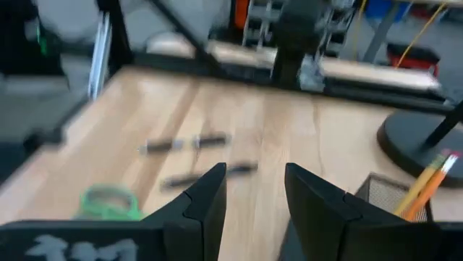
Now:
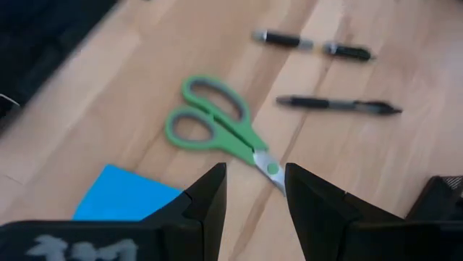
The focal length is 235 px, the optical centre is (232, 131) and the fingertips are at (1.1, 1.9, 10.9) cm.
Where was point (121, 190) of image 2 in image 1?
out of view
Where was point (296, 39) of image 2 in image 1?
[169, 143]
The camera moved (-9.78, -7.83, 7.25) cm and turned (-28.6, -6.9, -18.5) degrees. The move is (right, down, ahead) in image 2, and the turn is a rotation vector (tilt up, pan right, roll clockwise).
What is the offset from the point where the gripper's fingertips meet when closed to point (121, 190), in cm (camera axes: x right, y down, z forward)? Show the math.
In image 1: out of view, so can't triangulate
Depth ≈ 19.1 cm
Right of the camera = (x - centre x) * depth / focal length = (121 - 232) * 19.1 / 235 = -9.0 cm
Down from the camera = (y - centre y) * depth / focal length = (190 - 131) * 19.1 / 235 = 4.8 cm
From the fingertips = (right, down, depth) - fingertips = (-9.0, 4.8, 19.1) - (1.1, 1.9, 10.9) = (-10.1, 2.9, 8.2) cm
Between the fingers? no
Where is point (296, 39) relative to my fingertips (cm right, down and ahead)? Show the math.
In image 1: (169, 143)
Lens distortion: small
With the camera's turn undone = (169, 143) rotated by (28.6, 6.9, 18.5) degrees = (212, 2)
Disparity in x = 212 - 296 = -84 px
Pixels from centre = 212 - 232 = -20 px
Depth = (focal length * move right - pixels from centre * move ahead) / disparity = (235 * (-9.78) - (-20) * 7.25) / (-84) = (-2298.3 - (-145)) / (-84) = -2153.3 / (-84) = 25.6 cm
Right of the camera = (x - centre x) * depth / focal length = (296 - 232) * 25.6 / 235 = 7.0 cm
Down from the camera = (y - centre y) * depth / focal length = (39 - 131) * 25.6 / 235 = -10.0 cm
From the fingertips = (right, down, depth) - fingertips = (7.0, -10.0, 25.6) - (1.1, 1.9, 10.9) = (5.9, -11.9, 14.7) cm
Between the fingers? no
